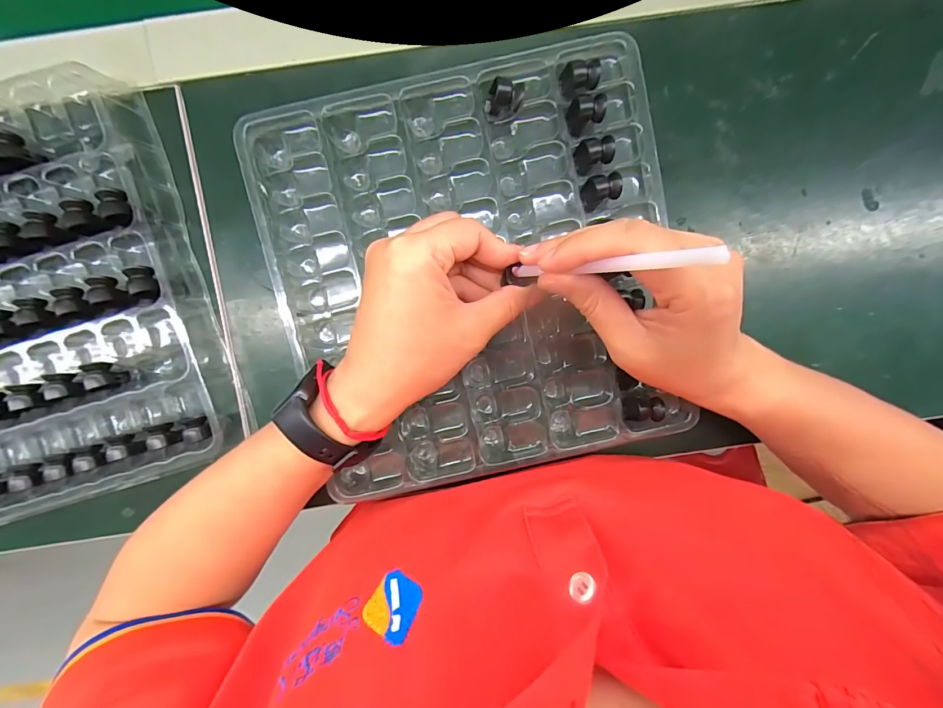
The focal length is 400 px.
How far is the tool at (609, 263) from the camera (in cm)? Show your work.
Edge pixels: (514, 275), (730, 254)
True size across the view ≈ 9.8 cm
Size in pixels = √((730 − 514)² + (275 − 254)²) = 217 px
Distance from the camera = focal length × true size / size in pixels = 400 × 9.8 / 217 = 18.1 cm
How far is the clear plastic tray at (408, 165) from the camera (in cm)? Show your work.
Edge pixels: (277, 306), (667, 218)
True size across the view ≈ 26.7 cm
Size in pixels = √((667 − 277)² + (306 − 218)²) = 400 px
Distance from the camera = focal length × true size / size in pixels = 400 × 26.7 / 400 = 26.7 cm
